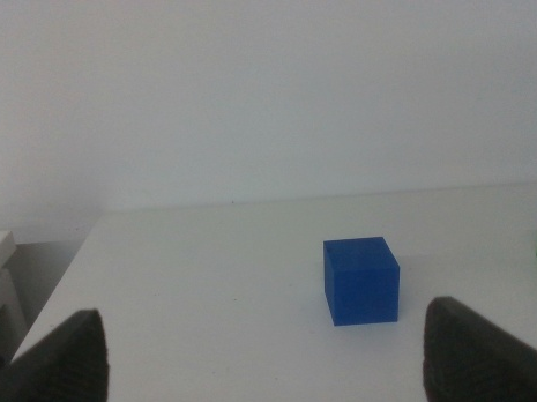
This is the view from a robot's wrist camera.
Taking the blue cube at pixel (362, 266) as zero, is the gripper's sideways error toward the camera's right or left?
left
Suppose a robot drags the blue cube at pixel (362, 266) a little to the right. Relative to the image, is that away from the centre or toward the centre?
away from the centre
